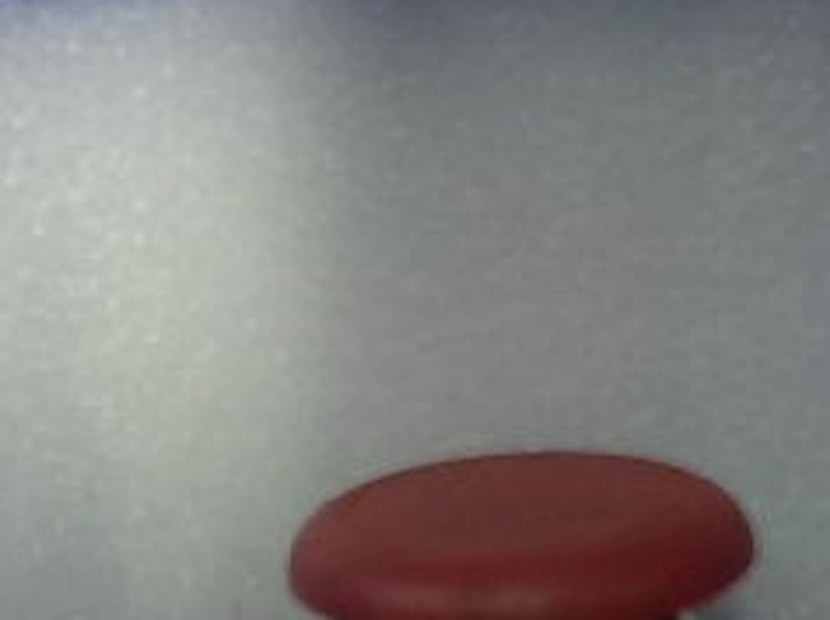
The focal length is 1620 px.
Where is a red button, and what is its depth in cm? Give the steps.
Location: (534, 548)
Opposite edges: (291, 573), (755, 533)
Size in pixels = sqrt((755 - 291)^2 + (573 - 533)^2) = 466 px
Real size ≈ 3.8 cm
Depth = focal length * real size / size in pixels = 1620 * 3.8 / 466 = 13.2 cm
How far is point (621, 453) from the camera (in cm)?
15.5
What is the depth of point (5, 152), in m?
0.152
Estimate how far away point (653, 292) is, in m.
0.153
